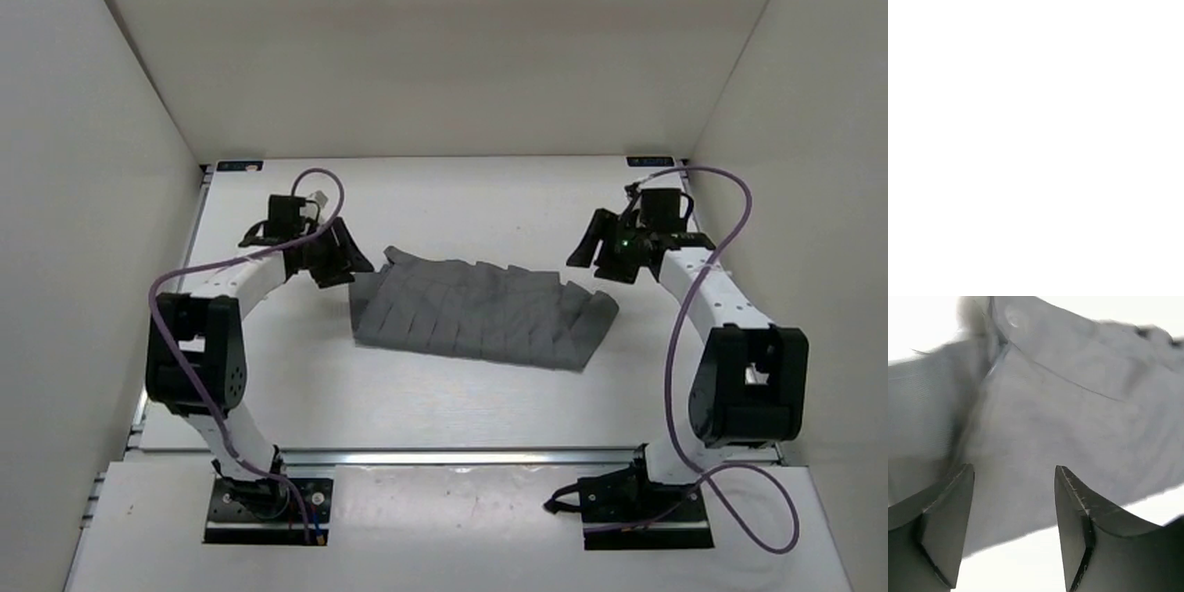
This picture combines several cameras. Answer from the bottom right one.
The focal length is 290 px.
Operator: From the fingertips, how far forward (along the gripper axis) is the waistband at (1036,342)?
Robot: approx. 9.4 centimetres
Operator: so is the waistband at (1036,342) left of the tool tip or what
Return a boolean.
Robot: false
